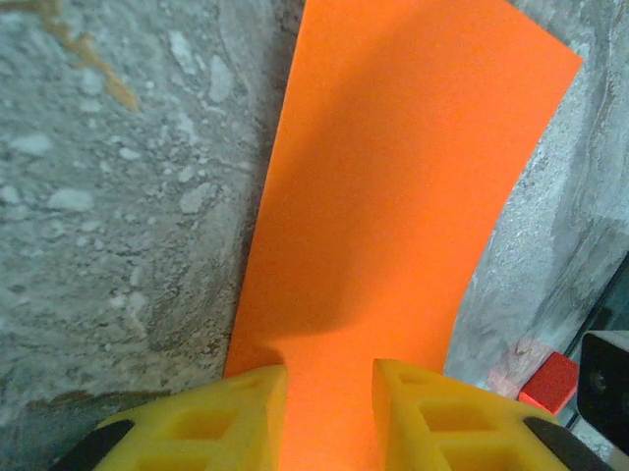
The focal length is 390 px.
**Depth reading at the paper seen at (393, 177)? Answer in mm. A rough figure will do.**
Close to 83 mm.

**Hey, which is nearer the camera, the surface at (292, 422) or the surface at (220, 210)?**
the surface at (220, 210)

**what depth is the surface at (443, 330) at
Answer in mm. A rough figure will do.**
It's about 142 mm away.

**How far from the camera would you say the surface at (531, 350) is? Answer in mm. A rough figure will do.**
It's 285 mm away.

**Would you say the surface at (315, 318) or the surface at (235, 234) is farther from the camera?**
That's the surface at (315, 318).

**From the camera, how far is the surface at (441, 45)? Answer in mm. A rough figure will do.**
About 75 mm from the camera.

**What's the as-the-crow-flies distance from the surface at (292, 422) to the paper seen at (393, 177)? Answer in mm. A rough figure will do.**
Approximately 70 mm.

